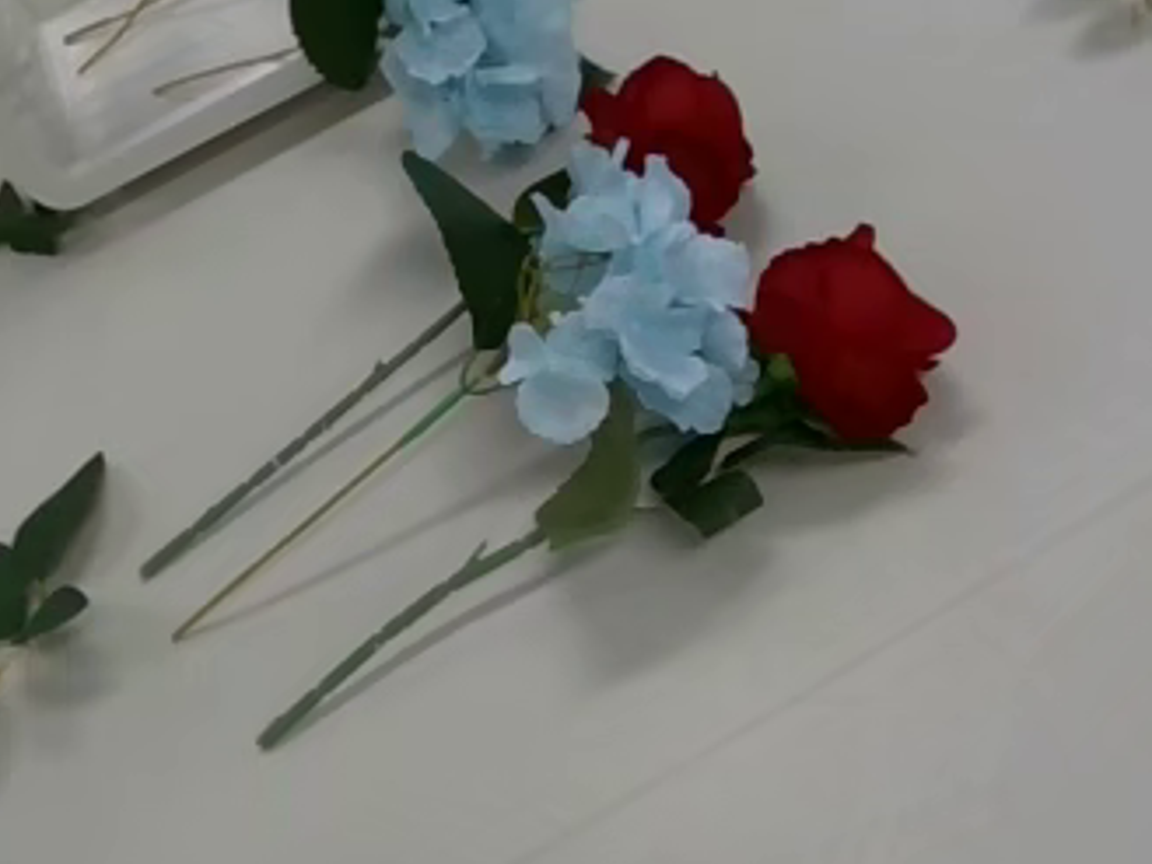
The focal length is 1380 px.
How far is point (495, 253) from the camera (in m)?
0.55
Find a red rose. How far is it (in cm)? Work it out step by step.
Location: (849, 330)
Edges: (785, 257), (919, 405)
Size in pixels = √((919 - 785)² + (405 - 257)²) = 200 px
Real size ≈ 7.6 cm
Distance from the camera = focal length × real size / size in pixels = 1380 × 7.6 / 200 = 52.4 cm
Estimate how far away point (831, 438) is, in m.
0.54
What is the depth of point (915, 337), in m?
0.51
